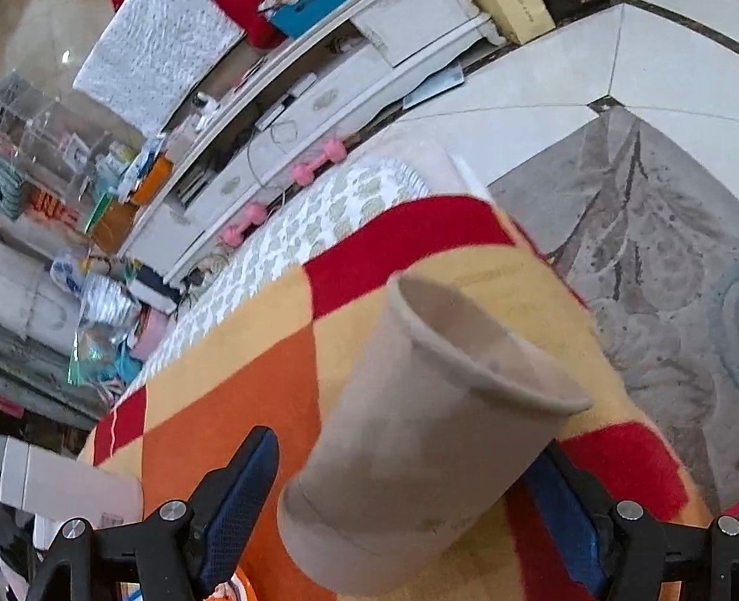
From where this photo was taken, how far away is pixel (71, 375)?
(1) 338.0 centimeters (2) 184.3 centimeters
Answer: 2
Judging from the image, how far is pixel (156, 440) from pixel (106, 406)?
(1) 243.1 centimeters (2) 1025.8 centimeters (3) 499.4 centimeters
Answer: 1
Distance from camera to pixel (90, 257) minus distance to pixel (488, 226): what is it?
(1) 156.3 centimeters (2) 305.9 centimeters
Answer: 1
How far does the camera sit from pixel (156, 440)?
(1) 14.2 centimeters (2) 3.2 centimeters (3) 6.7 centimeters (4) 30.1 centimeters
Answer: 4
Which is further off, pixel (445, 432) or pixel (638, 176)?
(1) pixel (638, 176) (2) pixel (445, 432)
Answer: 1
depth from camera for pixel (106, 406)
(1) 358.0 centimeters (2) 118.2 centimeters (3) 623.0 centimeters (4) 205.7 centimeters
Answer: 4
